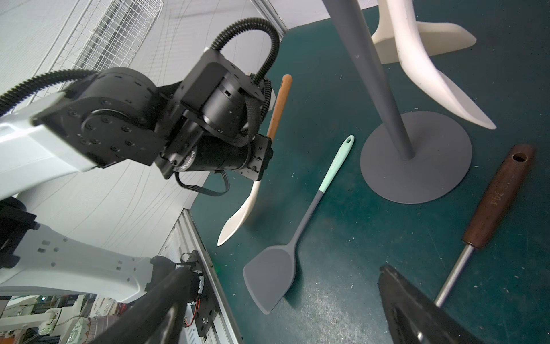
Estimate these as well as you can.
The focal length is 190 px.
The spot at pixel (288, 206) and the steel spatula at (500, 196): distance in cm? About 30cm.
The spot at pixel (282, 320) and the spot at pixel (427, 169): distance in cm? About 31cm.
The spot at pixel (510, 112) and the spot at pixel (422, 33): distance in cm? About 19cm.
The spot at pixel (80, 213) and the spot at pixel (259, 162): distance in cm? About 63cm.
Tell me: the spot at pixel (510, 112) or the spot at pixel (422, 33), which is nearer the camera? The spot at pixel (422, 33).
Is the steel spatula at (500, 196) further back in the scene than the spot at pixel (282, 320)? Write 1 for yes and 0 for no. 0
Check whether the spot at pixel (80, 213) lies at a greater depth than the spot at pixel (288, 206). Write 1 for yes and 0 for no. 1
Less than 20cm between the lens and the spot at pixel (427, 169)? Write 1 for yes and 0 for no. 0
